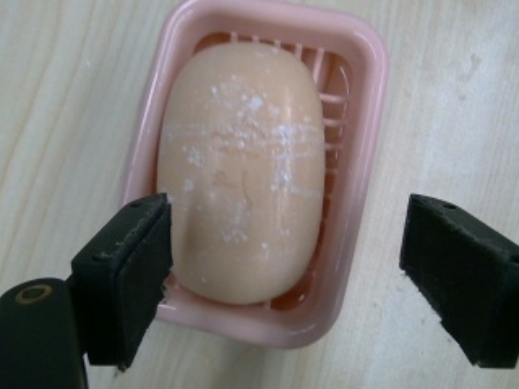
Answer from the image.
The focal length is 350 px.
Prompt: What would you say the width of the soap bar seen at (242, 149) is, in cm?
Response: Around 5.6 cm, I'd say.

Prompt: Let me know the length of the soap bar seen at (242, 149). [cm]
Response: About 8.9 cm, I think.

